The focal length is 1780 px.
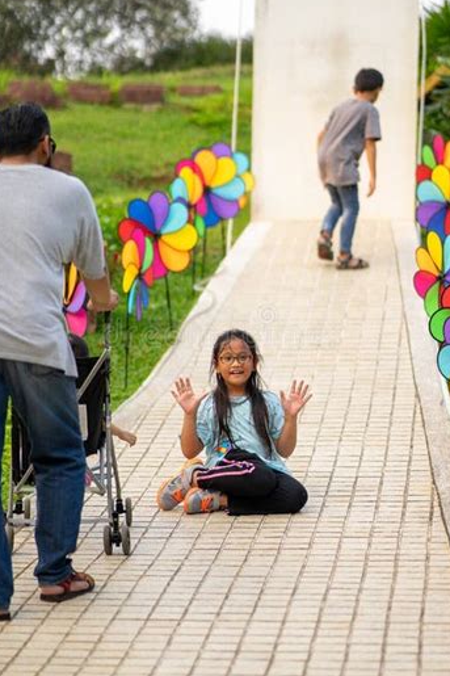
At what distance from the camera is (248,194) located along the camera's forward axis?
60.0 ft

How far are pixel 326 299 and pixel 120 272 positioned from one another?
1649mm

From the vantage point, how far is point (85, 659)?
585 cm

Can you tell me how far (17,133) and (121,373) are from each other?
5.26 meters

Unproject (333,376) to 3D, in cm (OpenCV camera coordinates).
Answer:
(65, 23, 1070)

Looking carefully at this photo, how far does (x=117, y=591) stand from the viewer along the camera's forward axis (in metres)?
6.62

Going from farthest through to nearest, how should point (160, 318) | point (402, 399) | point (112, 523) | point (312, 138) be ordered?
point (312, 138)
point (160, 318)
point (402, 399)
point (112, 523)

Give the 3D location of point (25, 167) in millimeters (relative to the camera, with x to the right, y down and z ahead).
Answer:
(-703, -601, 6271)

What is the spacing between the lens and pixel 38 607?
6.45 meters

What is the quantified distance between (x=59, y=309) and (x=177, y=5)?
3138 cm

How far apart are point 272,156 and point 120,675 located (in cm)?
1211

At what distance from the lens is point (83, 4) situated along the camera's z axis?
36.0 metres

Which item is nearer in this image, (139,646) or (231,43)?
(139,646)

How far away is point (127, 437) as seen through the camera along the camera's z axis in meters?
7.62

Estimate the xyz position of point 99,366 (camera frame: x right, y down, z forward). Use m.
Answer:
(-0.49, 0.11, 6.87)

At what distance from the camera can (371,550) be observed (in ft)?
23.3

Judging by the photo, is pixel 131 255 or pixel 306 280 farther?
pixel 306 280

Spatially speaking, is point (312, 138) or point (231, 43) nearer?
point (312, 138)

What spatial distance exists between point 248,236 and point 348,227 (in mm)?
2353

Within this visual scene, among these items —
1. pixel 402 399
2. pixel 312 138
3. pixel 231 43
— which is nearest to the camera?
pixel 402 399

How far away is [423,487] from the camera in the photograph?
8.12 meters

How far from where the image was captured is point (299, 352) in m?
11.4

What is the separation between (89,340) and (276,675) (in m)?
7.07
